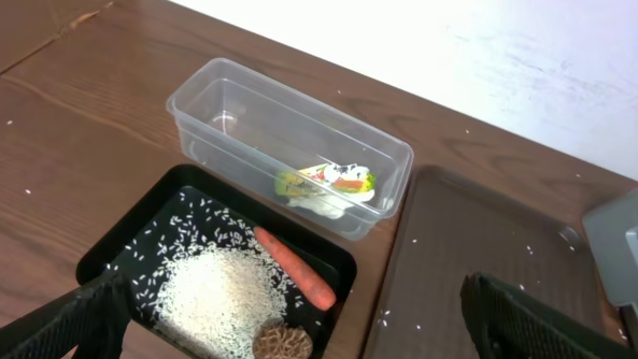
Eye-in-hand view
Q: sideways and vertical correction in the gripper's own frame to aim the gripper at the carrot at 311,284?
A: Right: 0.013 metres / down: 0.233 metres
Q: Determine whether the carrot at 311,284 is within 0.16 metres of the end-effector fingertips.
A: No
